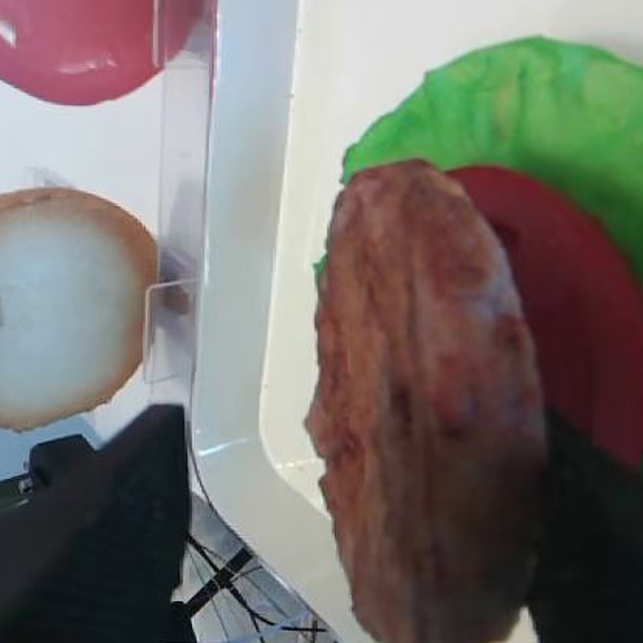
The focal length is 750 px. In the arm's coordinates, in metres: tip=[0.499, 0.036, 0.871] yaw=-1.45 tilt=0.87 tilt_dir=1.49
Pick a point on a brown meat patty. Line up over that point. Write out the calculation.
Brown meat patty: pixel (425, 423)
Going straight down, the gripper lands at: (606, 360)
Gap right in the picture ≈ 0.018 m (as if seen from straight overhead; perspective puts the point's pixel left of the landing spot)
Gap up in the picture ≈ 0.011 m (as if seen from straight overhead; perspective puts the point's pixel below the landing spot)
Picture right, in the arm's axes = (cos(yaw), sin(yaw)) = (cos(-1.45), sin(-1.45)) = (0.121, -0.993)
Picture up, in the arm's axes = (-sin(yaw), cos(yaw)) = (0.993, 0.121)
Move = gap right * picture right + gap up * picture up = 0.018 * (0.121, -0.993) + 0.011 * (0.993, 0.121) = (0.013, -0.017) m
Goal = tip + move = (0.499, 0.036) + (0.013, -0.017) = (0.512, 0.019) m
Distance to move = sqrt(0.013^2 + (-0.017)^2) = 0.021 m
Already lined up (within 0.02 m)? 0.021 >= 0.02, so no
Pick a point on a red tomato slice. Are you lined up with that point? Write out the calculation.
Red tomato slice: pixel (586, 306)
Going straight down, the gripper lands at: (606, 360)
Gap right in the picture ≈ 0.012 m (as if seen from straight overhead; perspective puts the point's pixel left of the landing spot)
Gap up in the picture ≈ 0.020 m
Picture right, in the arm's axes = (cos(yaw), sin(yaw)) = (cos(-1.45), sin(-1.45)) = (0.121, -0.993)
Picture up, in the arm's axes = (-sin(yaw), cos(yaw)) = (0.993, 0.121)
Move = gap right * picture right + gap up * picture up = 0.012 * (0.121, -0.993) + 0.020 * (0.993, 0.121) = (0.021, -0.009) m
Goal = tip + move = (0.499, 0.036) + (0.021, -0.009) = (0.520, 0.027) m
Distance to move = sqrt(0.021^2 + (-0.009)^2) = 0.023 m
Lined up (within 0.02 m)? 0.023 >= 0.02, so no
